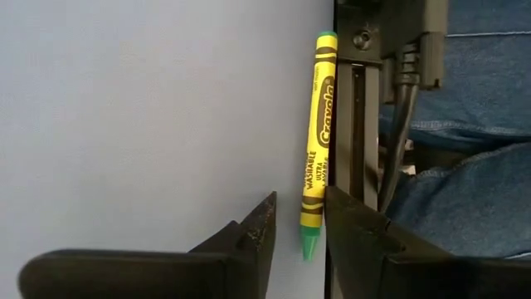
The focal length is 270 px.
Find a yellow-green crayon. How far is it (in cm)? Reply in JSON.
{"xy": [319, 125], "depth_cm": 10.4}
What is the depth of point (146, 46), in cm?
10.3
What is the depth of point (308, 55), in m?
0.111
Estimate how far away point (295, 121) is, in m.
0.108
